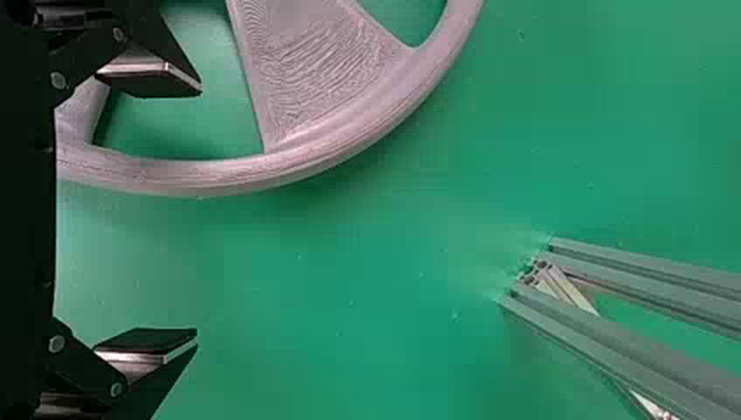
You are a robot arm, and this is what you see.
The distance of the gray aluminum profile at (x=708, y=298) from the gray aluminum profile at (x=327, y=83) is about 0.20 m.
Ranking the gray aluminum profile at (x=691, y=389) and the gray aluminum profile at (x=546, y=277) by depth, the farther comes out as the gray aluminum profile at (x=546, y=277).
